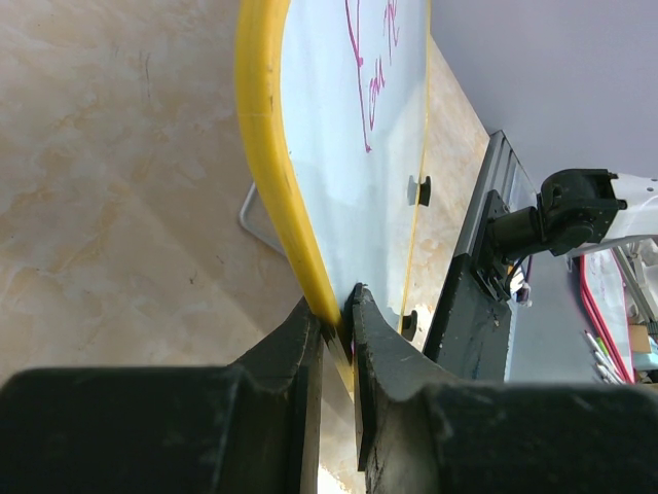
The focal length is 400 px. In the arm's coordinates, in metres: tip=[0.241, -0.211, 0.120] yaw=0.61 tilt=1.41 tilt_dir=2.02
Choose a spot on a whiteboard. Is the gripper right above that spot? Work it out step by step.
Whiteboard: at (353, 54)
Where the gripper would land: (204, 348)
Offset right in the image: about -0.040 m (measured in the arm's xy plane; from this camera angle, the point appears right of the landing spot)
Offset up in the image: about 0.051 m
Image right, in the arm's axes = (cos(yaw), sin(yaw)) = (cos(0.61), sin(0.61)) = (0.820, 0.573)
Image up, in the arm's axes = (-sin(yaw), cos(yaw)) = (-0.573, 0.820)
Move = offset right * image right + offset up * image up = -0.040 * (0.820, 0.573) + 0.051 * (-0.573, 0.820) = (-0.062, 0.019) m
Goal = tip + move = (0.241, -0.211) + (-0.062, 0.019) = (0.179, -0.192) m
Length of the move = sqrt((-0.062)^2 + 0.019^2) = 0.065 m
Lined up (within 0.02 m)? 0.065 >= 0.02, so no
